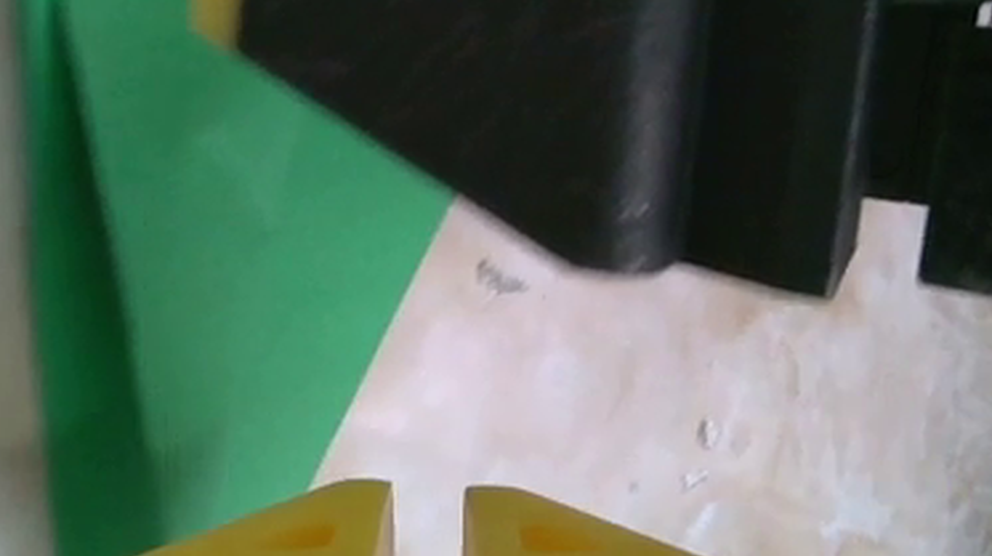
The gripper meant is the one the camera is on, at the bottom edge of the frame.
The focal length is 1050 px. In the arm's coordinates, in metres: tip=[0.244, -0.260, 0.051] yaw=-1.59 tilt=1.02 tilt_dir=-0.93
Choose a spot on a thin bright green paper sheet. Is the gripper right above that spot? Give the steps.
Thin bright green paper sheet: at (232, 246)
Spot straight below the gripper: (162, 472)
Error right in the image ≈ 0.009 m
Error up in the image ≈ 0.025 m
Image right, in the arm's axes = (cos(yaw), sin(yaw)) = (cos(-1.59), sin(-1.59)) = (-0.019, -1.000)
Image up, in the arm's axes = (-sin(yaw), cos(yaw)) = (1.000, -0.019)
Move = error right × image right + error up × image up = 0.009 × (-0.019, -1.000) + 0.025 × (1.000, -0.019) = (0.025, -0.009) m
Goal = tip + move = (0.244, -0.260) + (0.025, -0.009) = (0.269, -0.269) m
Distance to move = √(0.025² + (-0.009)²) = 0.027 m
Lined up (within 0.02 m)? 0.027 ≥ 0.02, so no
